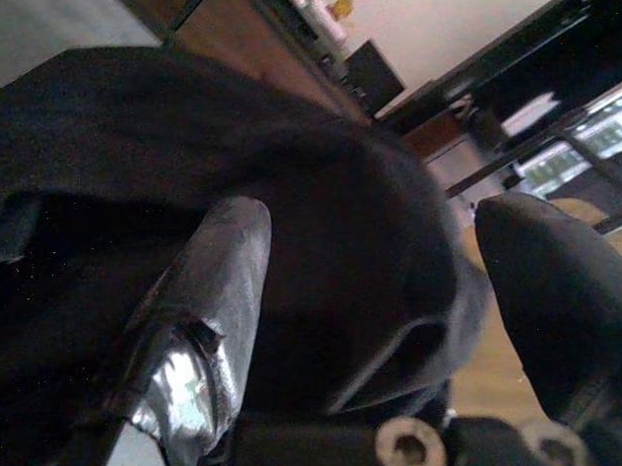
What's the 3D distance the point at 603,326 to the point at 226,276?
2.3 in

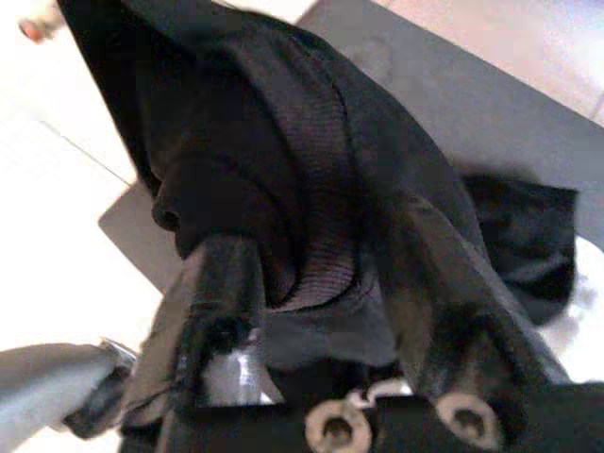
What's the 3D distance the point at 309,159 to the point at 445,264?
1.7 in

